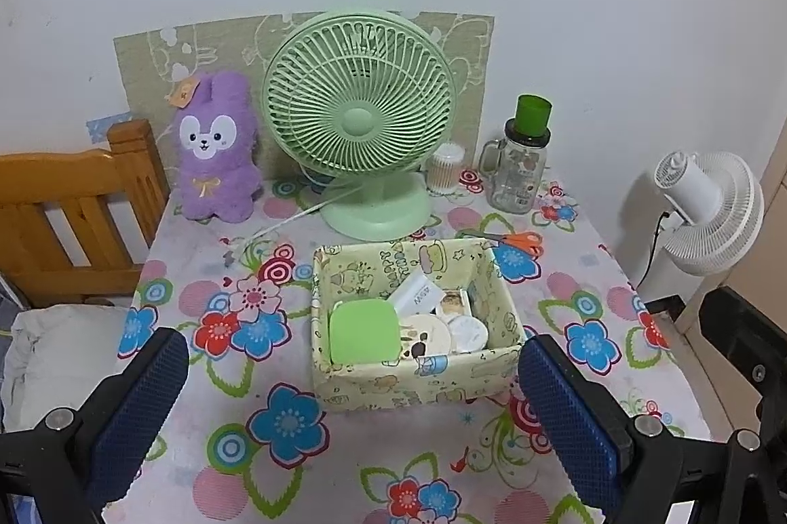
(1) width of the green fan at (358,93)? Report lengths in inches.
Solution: Approx. 8.6 in.
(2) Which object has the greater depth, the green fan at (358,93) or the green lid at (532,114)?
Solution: The green lid.
